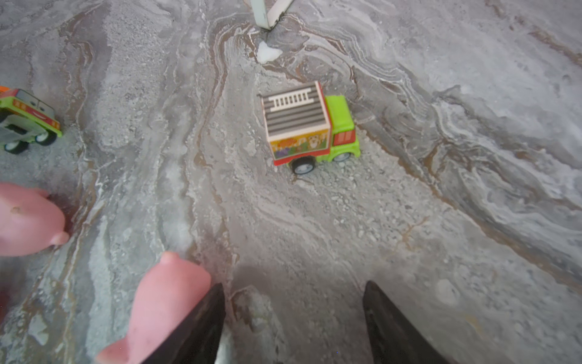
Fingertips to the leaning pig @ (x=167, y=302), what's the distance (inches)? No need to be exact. 2 in away.
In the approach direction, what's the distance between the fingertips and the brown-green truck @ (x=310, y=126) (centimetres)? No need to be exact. 3 cm ahead.
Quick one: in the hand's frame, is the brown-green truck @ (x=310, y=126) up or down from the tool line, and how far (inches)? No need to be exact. It's 3 in up in the gripper's frame.
